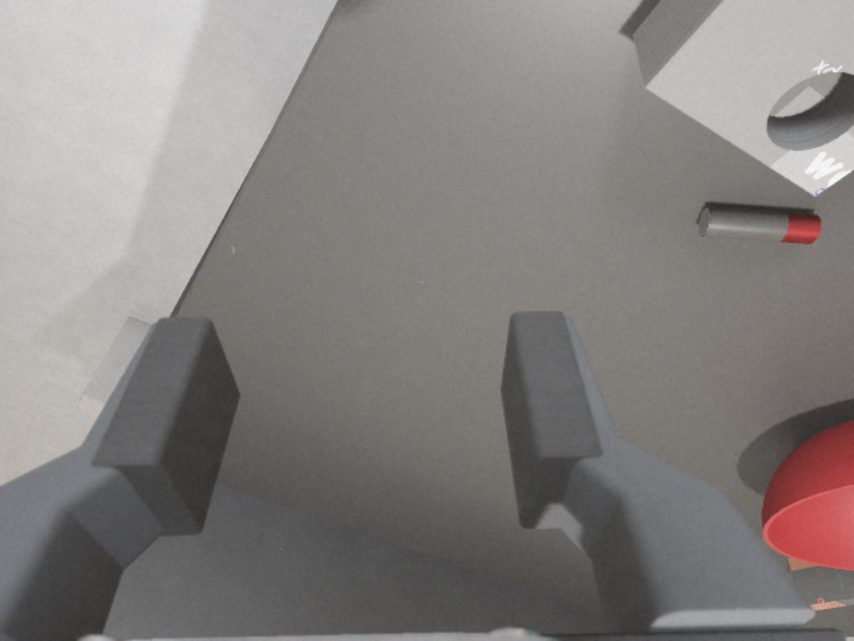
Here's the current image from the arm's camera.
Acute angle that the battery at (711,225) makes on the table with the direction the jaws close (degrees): 0
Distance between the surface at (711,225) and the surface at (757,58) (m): 0.099
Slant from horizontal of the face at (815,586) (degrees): 90
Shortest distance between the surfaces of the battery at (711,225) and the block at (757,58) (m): 0.036
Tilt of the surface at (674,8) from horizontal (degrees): 90
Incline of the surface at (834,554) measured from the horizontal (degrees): 81
